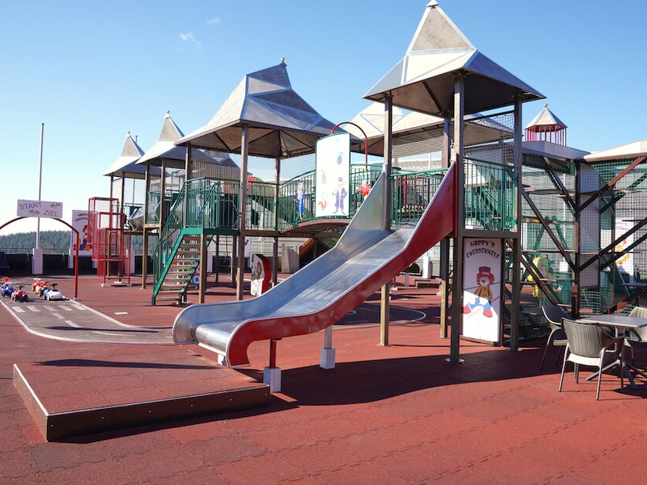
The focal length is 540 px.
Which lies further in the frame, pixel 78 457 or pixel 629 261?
pixel 629 261

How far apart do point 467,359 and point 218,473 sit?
20.1 ft

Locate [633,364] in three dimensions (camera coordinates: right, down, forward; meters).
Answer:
(5.19, 2.05, 9.12)

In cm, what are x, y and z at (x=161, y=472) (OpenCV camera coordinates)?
(-132, 189, 449)

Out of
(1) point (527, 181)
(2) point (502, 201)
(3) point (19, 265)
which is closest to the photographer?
(2) point (502, 201)

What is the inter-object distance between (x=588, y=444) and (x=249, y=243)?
32.8 metres

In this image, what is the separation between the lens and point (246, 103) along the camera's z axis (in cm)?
1455

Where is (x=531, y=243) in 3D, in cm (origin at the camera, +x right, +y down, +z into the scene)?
(661, 3, 1723)

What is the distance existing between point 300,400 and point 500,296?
561cm

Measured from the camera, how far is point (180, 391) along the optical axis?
6.12m

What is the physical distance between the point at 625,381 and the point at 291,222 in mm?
9556

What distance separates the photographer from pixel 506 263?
13.1 metres

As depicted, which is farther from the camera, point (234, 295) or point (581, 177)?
point (234, 295)

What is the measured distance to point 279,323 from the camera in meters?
7.06

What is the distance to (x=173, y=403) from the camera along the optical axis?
5775 mm

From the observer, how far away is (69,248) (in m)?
35.4

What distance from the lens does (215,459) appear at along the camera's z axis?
4.81 m

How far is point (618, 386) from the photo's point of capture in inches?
311

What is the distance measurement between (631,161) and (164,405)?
1158cm

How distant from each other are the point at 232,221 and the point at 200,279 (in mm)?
1864

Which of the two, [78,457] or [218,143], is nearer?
[78,457]

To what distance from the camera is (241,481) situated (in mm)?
4371

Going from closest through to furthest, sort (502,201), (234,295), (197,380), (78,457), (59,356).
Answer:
1. (78,457)
2. (197,380)
3. (59,356)
4. (502,201)
5. (234,295)
